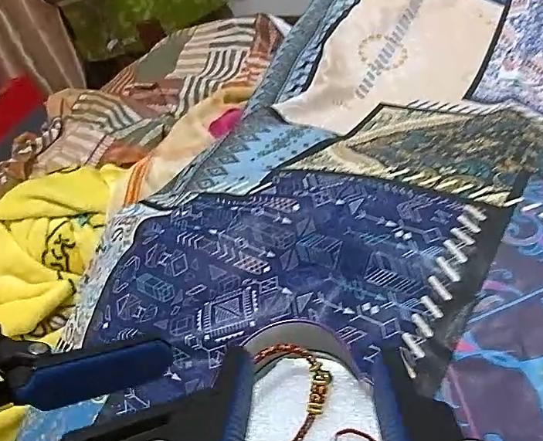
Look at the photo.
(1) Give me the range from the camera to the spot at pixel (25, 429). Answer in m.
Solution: 0.254 m
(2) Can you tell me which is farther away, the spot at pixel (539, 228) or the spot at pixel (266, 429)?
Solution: The spot at pixel (539, 228)
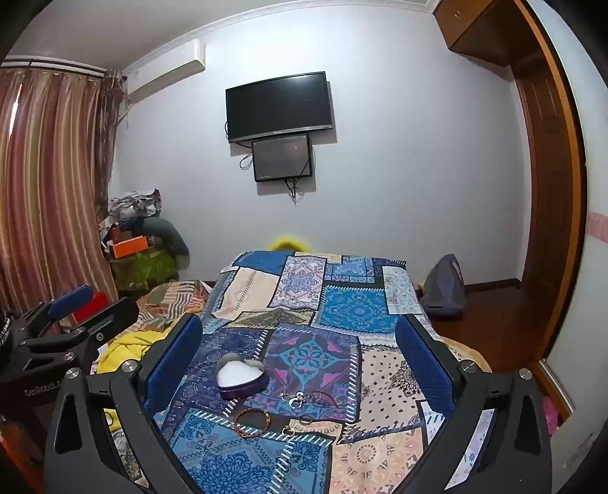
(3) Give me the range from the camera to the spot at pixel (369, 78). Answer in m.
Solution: 1.278 m
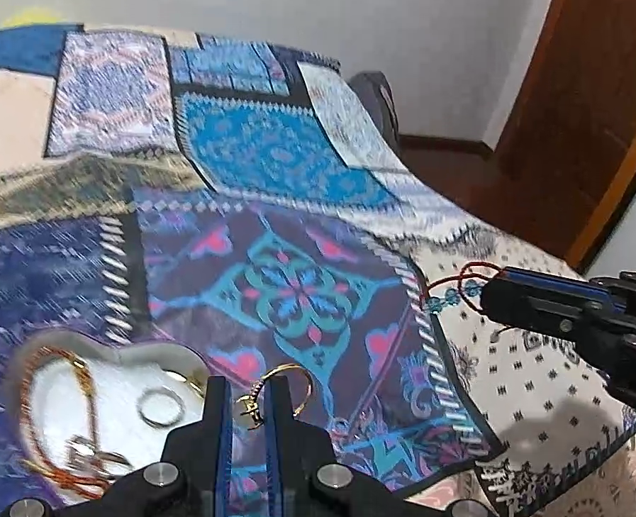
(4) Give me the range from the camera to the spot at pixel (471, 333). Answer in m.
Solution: 0.315 m
